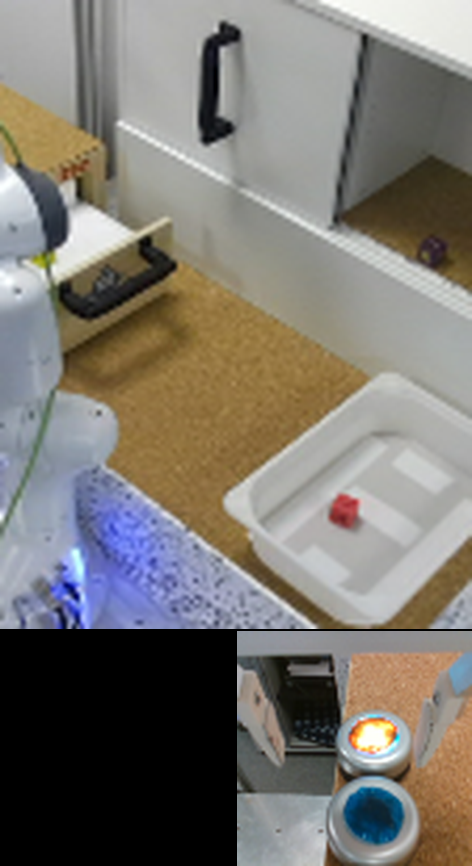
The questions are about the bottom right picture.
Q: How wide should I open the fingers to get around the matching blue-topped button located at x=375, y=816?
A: 41mm
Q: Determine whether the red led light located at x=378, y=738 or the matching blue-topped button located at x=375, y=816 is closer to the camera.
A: the matching blue-topped button
